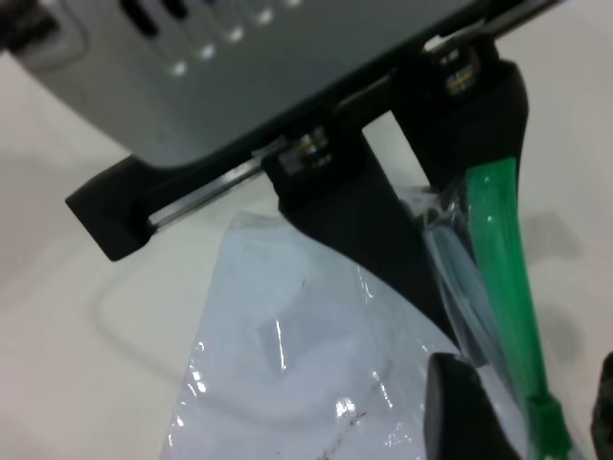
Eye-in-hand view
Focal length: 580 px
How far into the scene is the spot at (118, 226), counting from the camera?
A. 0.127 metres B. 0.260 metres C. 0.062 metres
A
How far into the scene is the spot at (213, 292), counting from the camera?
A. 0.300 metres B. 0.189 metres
A
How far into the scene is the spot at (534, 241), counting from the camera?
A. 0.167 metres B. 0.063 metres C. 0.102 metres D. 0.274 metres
D
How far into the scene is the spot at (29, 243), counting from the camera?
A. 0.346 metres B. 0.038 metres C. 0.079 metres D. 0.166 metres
A
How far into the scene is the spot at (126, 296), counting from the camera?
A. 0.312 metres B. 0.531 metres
A
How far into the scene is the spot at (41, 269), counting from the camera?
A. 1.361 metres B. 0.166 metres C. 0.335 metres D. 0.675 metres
C
